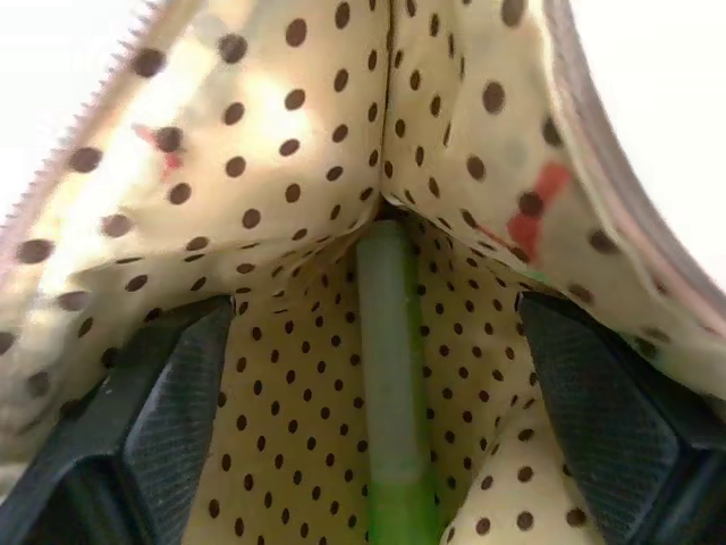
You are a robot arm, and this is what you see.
1. Estimate the distance between the camera and the light green marker @ x=393, y=375.
A: 12.9 centimeters
B: 28.1 centimeters
C: 61.4 centimeters
D: 134.2 centimeters
A: 12.9 centimeters
2. What's the distance to the point at x=521, y=219 from the camera position?
A: 6.5 centimeters
B: 17.5 centimeters
C: 10.7 centimeters
A: 6.5 centimeters
3. hey which is further back, the point at x=194, y=303 or the point at x=425, y=261
A: the point at x=194, y=303
B: the point at x=425, y=261
B: the point at x=425, y=261
4. How distant is the point at x=521, y=219 from the light green marker @ x=393, y=375?
A: 13.4 centimeters
B: 24.0 centimeters
C: 7.5 centimeters
C: 7.5 centimeters
5. How far into the scene is the point at x=385, y=341, counting from the camera?
A: 13.1 centimeters
B: 22.1 centimeters
C: 37.3 centimeters
D: 7.7 centimeters
A: 13.1 centimeters
6. Compute the norm of the vector from the point at x=385, y=341 to the point at x=529, y=248.
A: 3.7 centimeters
B: 12.7 centimeters
C: 6.9 centimeters
D: 23.5 centimeters
C: 6.9 centimeters
7. distance camera the point at x=258, y=186
A: 3.8 centimeters
B: 7.4 centimeters
C: 14.3 centimeters
B: 7.4 centimeters
8. The point at x=194, y=303 and the point at x=425, y=261: distance?
A: 3.5 centimeters
B: 2.4 centimeters
C: 5.0 centimeters
D: 7.3 centimeters
D: 7.3 centimeters
